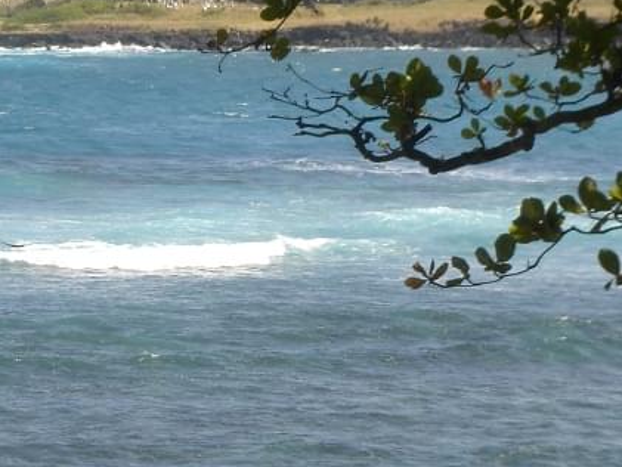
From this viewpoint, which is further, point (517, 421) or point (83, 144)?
point (83, 144)

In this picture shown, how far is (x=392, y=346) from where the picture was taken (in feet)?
72.7

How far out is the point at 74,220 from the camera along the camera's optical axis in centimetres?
3427

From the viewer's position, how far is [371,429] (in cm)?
1792

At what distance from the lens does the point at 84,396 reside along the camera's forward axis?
18743 mm

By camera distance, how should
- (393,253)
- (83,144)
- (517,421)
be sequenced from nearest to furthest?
1. (517,421)
2. (393,253)
3. (83,144)

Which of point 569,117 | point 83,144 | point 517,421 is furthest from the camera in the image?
point 83,144

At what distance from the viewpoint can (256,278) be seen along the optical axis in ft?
90.3

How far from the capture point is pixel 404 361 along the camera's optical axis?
21274 millimetres

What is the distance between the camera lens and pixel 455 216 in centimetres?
3584

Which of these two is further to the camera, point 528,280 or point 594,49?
point 528,280

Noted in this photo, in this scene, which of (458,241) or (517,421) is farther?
(458,241)

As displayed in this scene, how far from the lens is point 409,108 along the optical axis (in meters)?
5.38

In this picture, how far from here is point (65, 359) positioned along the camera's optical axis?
20.6 metres

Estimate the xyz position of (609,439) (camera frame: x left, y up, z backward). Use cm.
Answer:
(-319, -221, -1791)

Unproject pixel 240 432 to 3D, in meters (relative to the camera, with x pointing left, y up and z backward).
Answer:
(0.75, -2.10, -17.47)

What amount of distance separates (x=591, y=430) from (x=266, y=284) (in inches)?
374

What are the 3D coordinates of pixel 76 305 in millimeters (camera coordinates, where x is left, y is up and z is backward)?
(3472, -1060, -24324)

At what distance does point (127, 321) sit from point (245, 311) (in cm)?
200

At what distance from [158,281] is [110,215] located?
8.65 metres

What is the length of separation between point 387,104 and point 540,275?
22.8 m

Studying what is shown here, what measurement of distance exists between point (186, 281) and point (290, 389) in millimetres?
7791

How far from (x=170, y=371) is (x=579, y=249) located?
13.4 meters
